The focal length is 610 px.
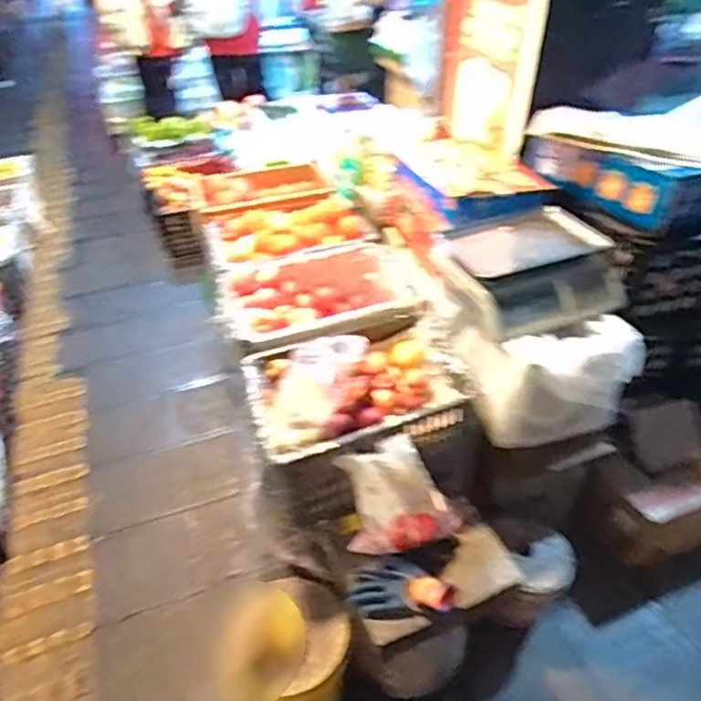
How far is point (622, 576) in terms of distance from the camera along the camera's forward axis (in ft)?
5.693

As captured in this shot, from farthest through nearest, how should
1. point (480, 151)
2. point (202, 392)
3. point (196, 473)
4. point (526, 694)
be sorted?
point (202, 392), point (196, 473), point (480, 151), point (526, 694)

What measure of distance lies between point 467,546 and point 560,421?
35.8 centimetres

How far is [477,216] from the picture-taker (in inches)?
63.38

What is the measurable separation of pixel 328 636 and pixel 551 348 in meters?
0.781

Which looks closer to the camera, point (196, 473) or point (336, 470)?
point (336, 470)

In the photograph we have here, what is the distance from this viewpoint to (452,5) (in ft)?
6.506

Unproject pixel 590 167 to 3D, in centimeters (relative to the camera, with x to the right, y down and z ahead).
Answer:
(62.0, -47.3, 158.0)

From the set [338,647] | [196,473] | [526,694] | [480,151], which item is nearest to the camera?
[338,647]

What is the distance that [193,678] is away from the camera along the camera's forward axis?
147.9 centimetres

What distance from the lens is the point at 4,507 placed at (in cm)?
190.0

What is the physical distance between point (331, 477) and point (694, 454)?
102.9 centimetres

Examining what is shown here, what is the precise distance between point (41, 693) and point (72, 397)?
104.8 cm

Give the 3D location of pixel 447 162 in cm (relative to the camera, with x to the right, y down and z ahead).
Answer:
(28.1, -54.5, 176.7)

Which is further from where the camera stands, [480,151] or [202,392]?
[202,392]

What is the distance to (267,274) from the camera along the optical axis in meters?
1.799

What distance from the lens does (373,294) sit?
200.9 centimetres

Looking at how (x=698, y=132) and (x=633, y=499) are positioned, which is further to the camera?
(x=698, y=132)

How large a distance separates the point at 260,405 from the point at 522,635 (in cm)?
89.1

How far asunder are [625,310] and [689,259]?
0.732 feet

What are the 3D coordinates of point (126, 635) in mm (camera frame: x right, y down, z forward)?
(-583, 743, 1590)

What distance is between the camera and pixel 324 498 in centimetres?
140.6

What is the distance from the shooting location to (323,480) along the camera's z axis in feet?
4.531
